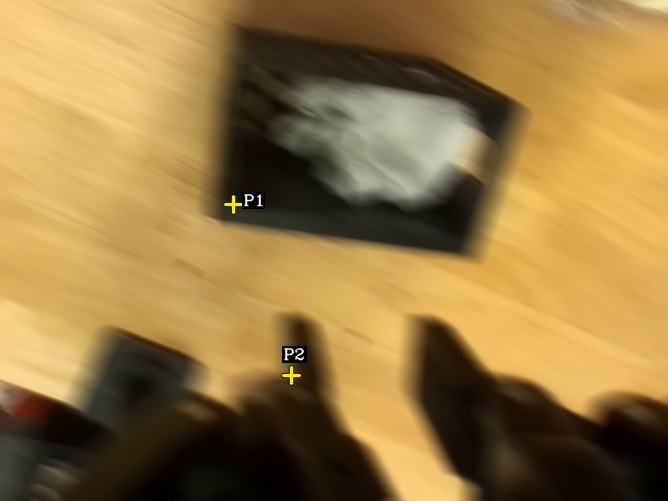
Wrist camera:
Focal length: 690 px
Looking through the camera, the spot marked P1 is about 13.7 inches away.
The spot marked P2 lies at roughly 5.4 inches from the camera.
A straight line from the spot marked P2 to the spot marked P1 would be 8.7 inches long.
